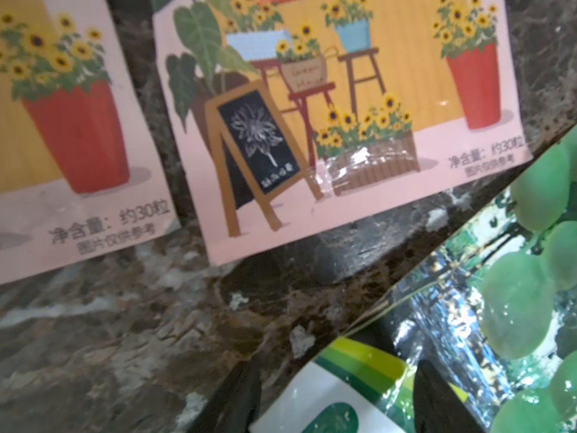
Input: Is the closest approach of the TCP's axis to the green-gourd packet at (527, 293) within 2 inches? True or false?
Output: False
Input: Along the line the hand is pointing, how far ahead of the fingertips does the green-gourd packet at (527, 293) lie?
Output: The approach depth from the fingertips to the green-gourd packet at (527, 293) is about 1.1 inches.
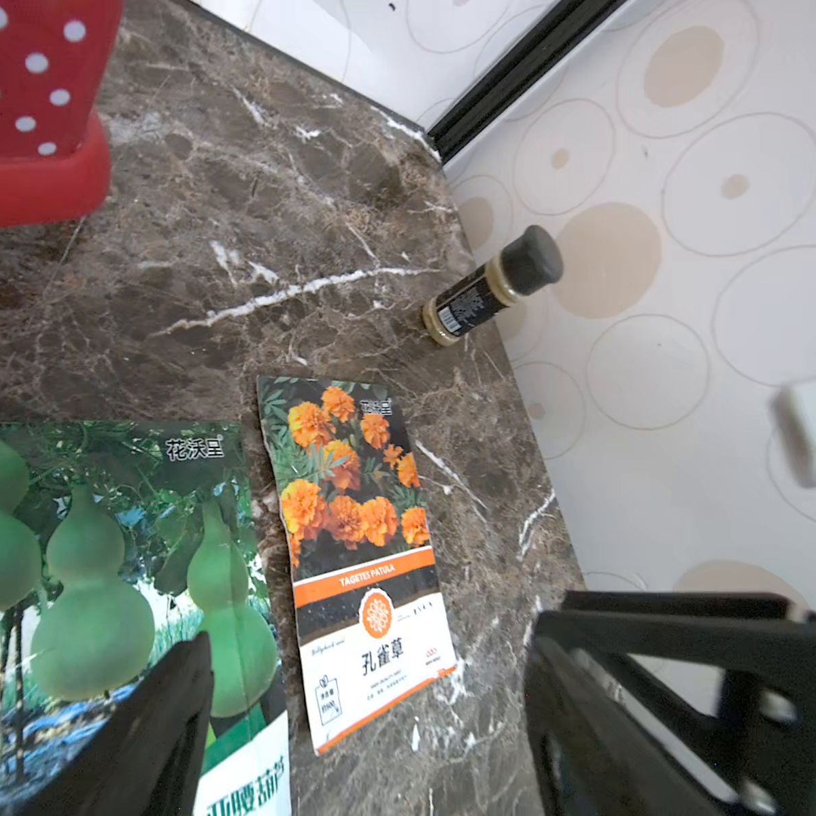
Input: Along the line the hand is pointing, how far ahead of the fingertips does the dark-capped spice jar at (491, 287) lie?
Output: The approach depth from the fingertips to the dark-capped spice jar at (491, 287) is about 10.7 inches.
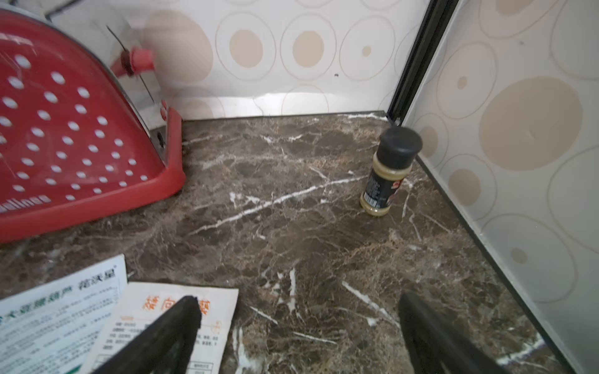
Input: Along the line the hand is pointing, how far ahead of the fingertips does the small spice bottle at (388, 171) lie?
Output: The approach depth from the fingertips to the small spice bottle at (388, 171) is about 5.6 inches.
